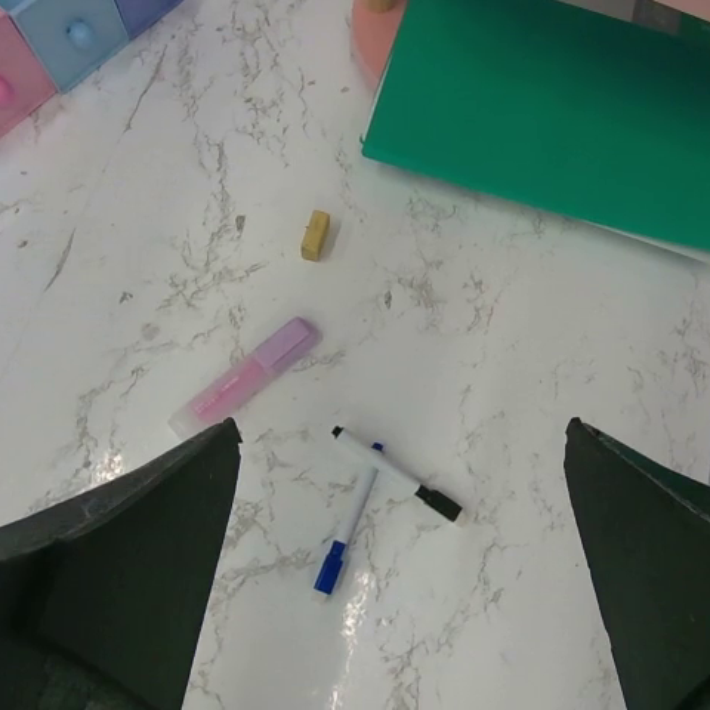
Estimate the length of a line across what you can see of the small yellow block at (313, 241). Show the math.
Physical size: about 3.8 cm
Edge pixels: (308, 259), (322, 211)
Size in pixels = sqrt((322 - 308)^2 + (259 - 211)^2) = 50 px
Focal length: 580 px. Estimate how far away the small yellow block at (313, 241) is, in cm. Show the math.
Depth = focal length * physical size / size in pixels = 580 * 3.8 / 50 = 44.1 cm
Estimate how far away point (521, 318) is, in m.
0.456
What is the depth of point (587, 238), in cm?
48.4
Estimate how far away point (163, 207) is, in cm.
44.0
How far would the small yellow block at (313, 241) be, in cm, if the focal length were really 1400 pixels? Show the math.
Depth = focal length * physical size / size in pixels = 1400 * 3.8 / 50 = 106.4 cm
